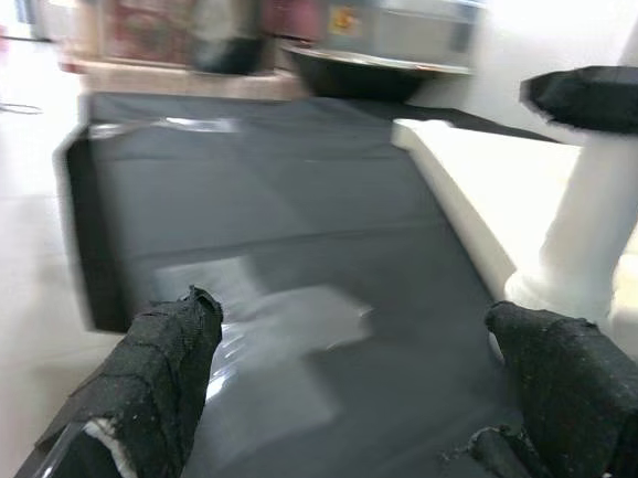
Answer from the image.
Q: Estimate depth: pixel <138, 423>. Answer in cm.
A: Around 6.4 cm.
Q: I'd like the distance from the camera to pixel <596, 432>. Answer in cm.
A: Around 6.7 cm.
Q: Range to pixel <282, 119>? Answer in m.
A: Around 0.739 m.
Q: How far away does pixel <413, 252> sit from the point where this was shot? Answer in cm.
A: Around 38.1 cm.
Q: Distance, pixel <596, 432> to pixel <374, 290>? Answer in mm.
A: Around 251 mm.
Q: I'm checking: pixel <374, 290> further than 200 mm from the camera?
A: Yep.
